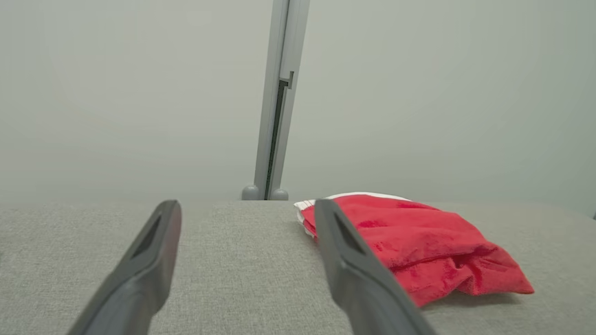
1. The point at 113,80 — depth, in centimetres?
61.6 centimetres
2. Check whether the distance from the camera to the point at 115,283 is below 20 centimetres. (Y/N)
Y
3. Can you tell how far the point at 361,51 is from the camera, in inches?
28.3 inches
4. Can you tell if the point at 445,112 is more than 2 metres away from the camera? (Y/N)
N
